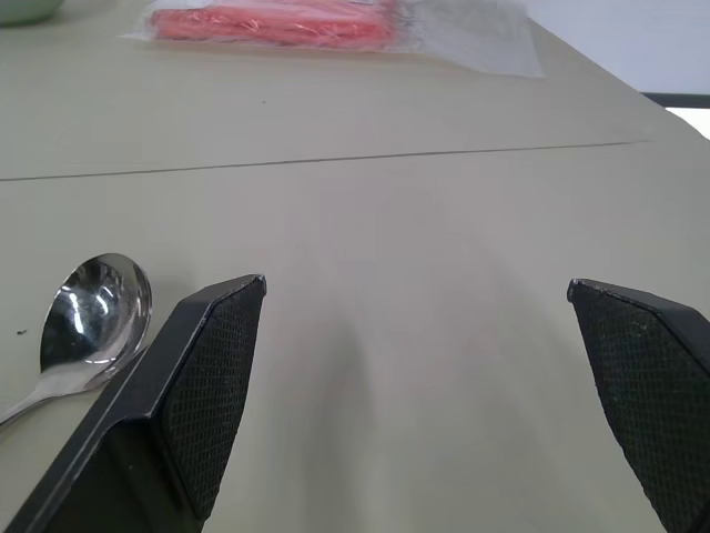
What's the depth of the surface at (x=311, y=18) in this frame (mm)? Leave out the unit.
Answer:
379
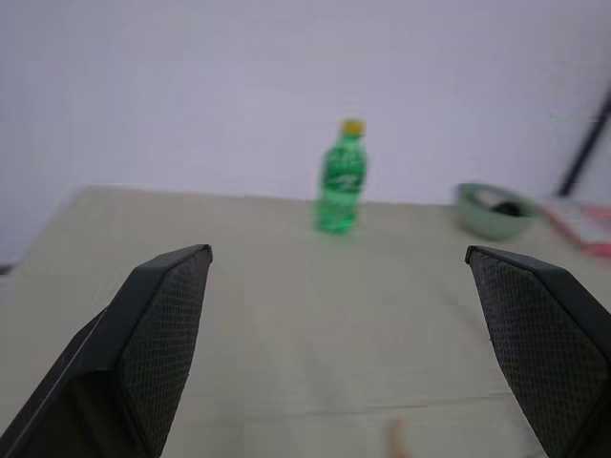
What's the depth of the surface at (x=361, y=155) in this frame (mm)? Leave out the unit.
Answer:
514
